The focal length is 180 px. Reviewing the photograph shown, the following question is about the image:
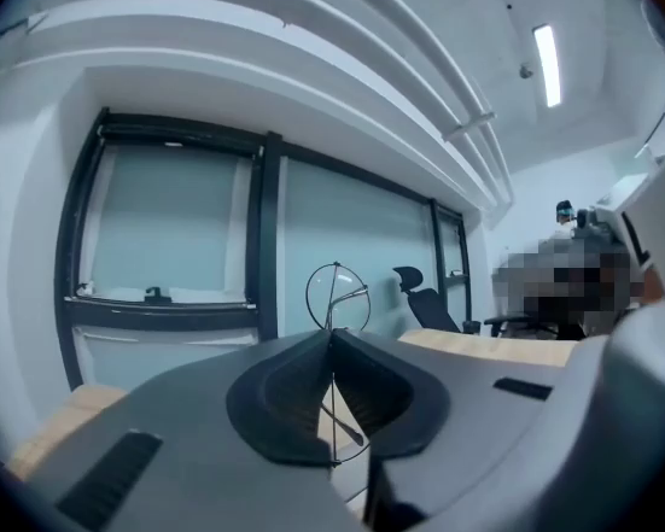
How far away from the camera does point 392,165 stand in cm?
111.1

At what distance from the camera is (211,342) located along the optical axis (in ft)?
2.157

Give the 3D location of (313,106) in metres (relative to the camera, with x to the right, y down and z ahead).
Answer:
(-0.084, -0.692, 0.616)

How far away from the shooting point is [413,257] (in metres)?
1.528

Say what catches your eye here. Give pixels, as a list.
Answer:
- glasses [337, 297]

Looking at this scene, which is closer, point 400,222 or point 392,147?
point 392,147

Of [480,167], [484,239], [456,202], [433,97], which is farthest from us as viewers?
[484,239]

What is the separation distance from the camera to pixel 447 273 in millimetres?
1842

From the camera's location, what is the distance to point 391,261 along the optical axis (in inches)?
53.16

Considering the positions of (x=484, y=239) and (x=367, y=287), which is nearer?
(x=367, y=287)

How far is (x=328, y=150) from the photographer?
37.22 inches

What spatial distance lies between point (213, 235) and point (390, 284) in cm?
117.2

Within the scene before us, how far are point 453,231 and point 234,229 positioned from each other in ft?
7.937

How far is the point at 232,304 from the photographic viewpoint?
0.704 meters

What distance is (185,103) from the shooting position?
45.8 centimetres

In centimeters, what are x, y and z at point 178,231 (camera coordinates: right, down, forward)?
(-65.4, -13.3, 61.9)

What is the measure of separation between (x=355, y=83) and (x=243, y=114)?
0.582m

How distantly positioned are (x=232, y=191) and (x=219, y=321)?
0.587 m
